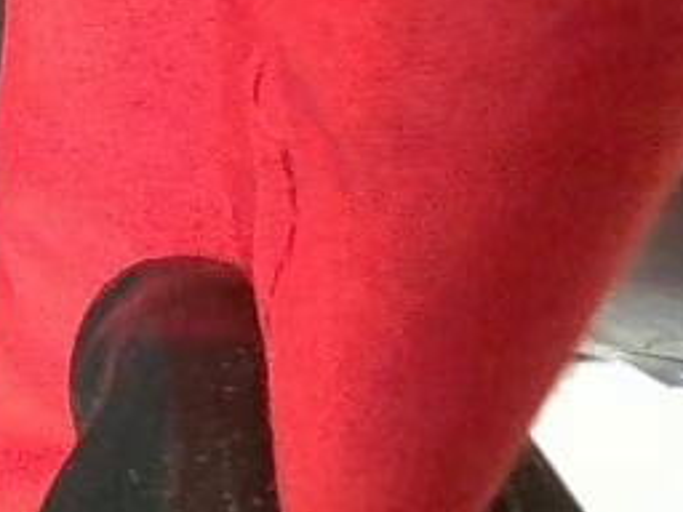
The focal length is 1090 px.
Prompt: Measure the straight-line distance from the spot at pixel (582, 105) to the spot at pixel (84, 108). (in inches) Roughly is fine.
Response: ~2 in

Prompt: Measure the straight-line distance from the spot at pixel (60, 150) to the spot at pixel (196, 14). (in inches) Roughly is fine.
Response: ~1 in

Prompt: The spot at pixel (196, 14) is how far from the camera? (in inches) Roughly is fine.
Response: Close to 4 in.

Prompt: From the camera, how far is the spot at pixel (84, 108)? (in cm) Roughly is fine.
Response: Roughly 11 cm.

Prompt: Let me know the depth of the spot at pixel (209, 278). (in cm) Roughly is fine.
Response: Looks like 8 cm.

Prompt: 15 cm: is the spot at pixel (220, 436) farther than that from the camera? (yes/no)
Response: No.

